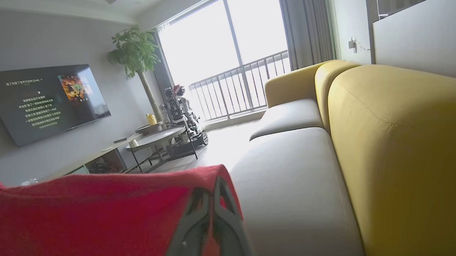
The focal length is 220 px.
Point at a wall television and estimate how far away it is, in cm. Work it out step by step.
Pixel: (46, 100)
Endpoints: (34, 68), (58, 134)
Apparent span = √((58 - 34)² + (134 - 68)²) = 70 px
Real span ≈ 74.3 cm
Depth = focal length · real span / apparent span = 220 · 74.3 / 70 = 233.5 cm
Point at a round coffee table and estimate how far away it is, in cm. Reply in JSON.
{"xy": [157, 140], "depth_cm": 245.1}
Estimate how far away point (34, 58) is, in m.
2.32
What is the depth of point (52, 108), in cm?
234.2
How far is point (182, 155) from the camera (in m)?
3.15
